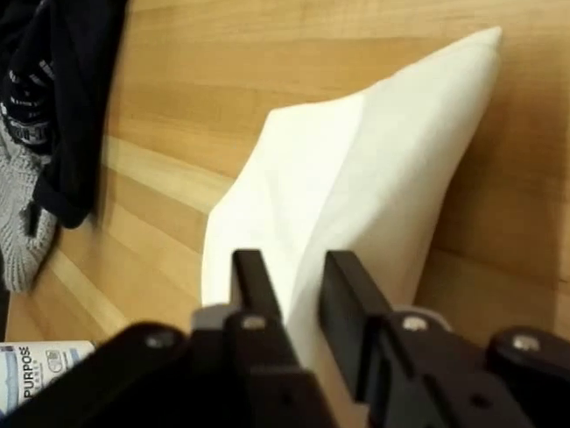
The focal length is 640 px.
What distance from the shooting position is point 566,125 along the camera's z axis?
21.8 centimetres

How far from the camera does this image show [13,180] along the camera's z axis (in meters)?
0.636

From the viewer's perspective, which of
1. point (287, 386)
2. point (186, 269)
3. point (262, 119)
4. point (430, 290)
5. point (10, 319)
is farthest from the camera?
point (10, 319)

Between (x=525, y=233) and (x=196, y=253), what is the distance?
0.221 meters

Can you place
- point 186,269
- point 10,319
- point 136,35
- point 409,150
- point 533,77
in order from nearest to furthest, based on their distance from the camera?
point 409,150, point 533,77, point 186,269, point 136,35, point 10,319

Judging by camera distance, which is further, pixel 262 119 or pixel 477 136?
pixel 262 119

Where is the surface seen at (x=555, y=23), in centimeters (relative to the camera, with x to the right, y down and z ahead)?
(8.5, -6.1, 22.3)

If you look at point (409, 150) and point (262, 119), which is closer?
point (409, 150)

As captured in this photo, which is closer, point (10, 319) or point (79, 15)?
point (79, 15)

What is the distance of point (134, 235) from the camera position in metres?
0.482

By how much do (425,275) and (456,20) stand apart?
0.096 meters

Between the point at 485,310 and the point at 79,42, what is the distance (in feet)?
1.358

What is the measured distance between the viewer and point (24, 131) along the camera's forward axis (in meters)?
0.614

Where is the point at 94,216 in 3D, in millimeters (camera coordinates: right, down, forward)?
(-170, 2, 555)

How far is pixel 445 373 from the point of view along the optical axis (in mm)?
108

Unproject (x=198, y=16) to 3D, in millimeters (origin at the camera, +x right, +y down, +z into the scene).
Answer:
(-57, -129, 419)

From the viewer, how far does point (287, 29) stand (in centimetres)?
33.9

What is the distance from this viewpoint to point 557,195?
0.718 feet

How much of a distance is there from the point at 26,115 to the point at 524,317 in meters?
0.514

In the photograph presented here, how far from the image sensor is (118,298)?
502mm

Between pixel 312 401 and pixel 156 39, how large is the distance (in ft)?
1.372

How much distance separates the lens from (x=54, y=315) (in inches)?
25.02

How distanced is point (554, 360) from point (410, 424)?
0.030m
